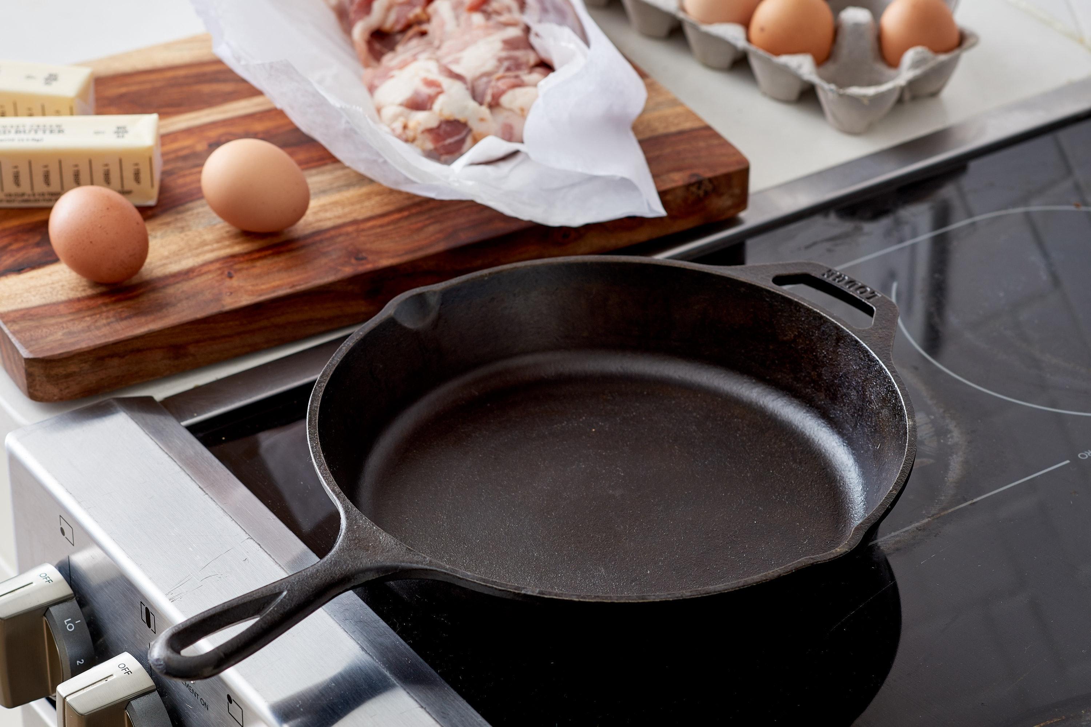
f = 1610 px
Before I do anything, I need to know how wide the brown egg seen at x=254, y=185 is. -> It measures about 5.2 cm.
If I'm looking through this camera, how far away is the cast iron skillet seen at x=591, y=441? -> I'd estimate 83.7 cm.
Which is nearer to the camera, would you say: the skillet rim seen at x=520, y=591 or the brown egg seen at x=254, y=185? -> The skillet rim, I think.
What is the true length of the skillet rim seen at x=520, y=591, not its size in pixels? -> around 25.3 cm
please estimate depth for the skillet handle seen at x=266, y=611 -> It's 62.6 cm away.
